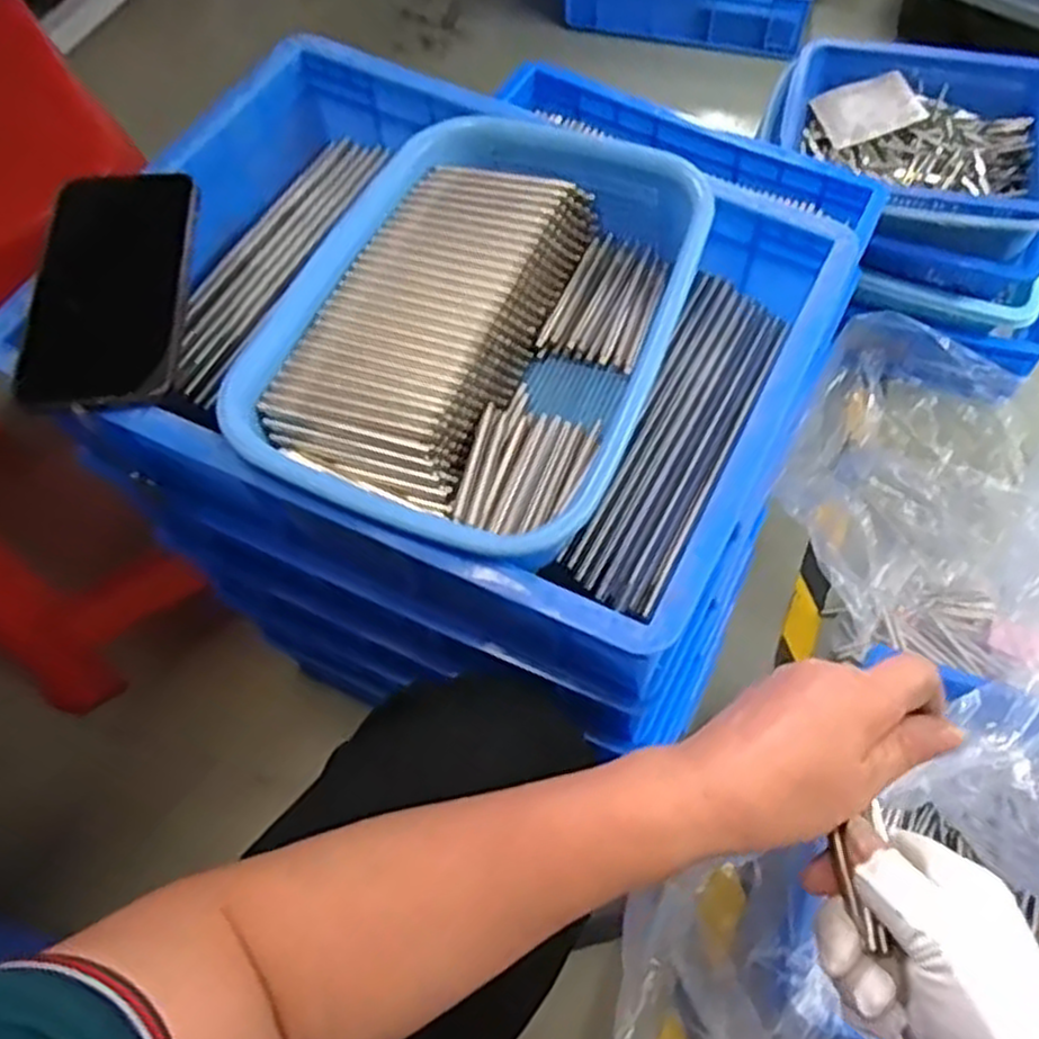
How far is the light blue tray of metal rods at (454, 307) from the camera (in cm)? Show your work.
Opposite edges: (574, 133), (397, 533)
Real size ≈ 25.9 cm
Size in the image = √((574 − 397)² + (533 − 133)²) = 437 px
Focal length ≈ 850 px
Distance = focal length × real size ÷ size in the image = 850 × 25.9 ÷ 437 = 50.4 cm
